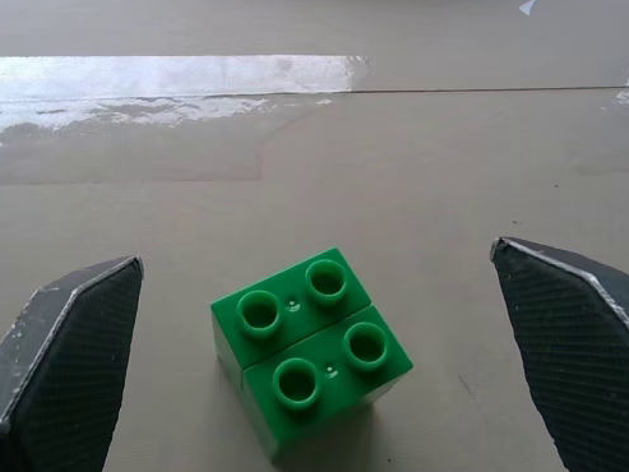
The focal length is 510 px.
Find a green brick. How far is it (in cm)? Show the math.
Location: (295, 329)
Edges: (264, 279), (344, 416)
Apparent size = √((344 − 264)² + (416 − 279)²) = 159 px
Physical size ≈ 3.3 cm
Distance from the camera = focal length × physical size ÷ apparent size = 510 × 3.3 ÷ 159 = 10.6 cm
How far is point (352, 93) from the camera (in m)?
0.191
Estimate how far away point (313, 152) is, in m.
0.175
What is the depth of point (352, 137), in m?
0.180
